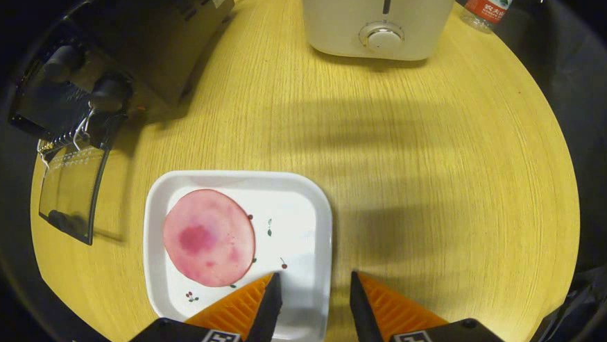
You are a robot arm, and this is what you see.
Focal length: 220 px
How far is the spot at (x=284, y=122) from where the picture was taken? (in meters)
0.186 m
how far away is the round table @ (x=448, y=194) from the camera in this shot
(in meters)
0.146 m
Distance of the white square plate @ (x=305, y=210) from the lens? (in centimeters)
15.6 cm
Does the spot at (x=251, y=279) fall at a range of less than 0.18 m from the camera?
Yes
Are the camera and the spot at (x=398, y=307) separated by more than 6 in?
No
